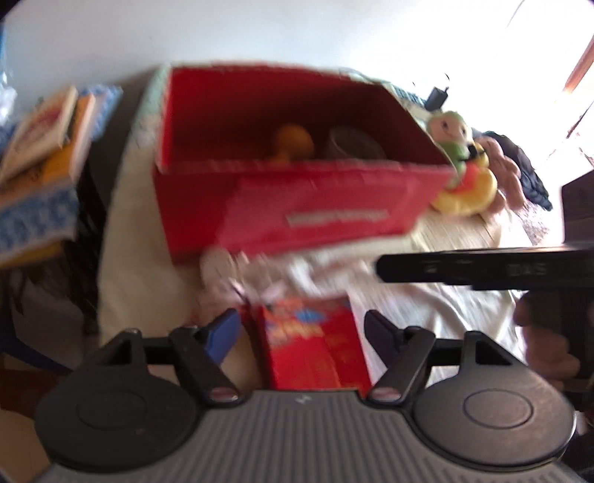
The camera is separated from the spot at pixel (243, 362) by 204mm.
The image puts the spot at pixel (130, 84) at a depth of 486mm.
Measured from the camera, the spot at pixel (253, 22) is 470mm away.
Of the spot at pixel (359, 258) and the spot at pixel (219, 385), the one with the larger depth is the spot at pixel (359, 258).
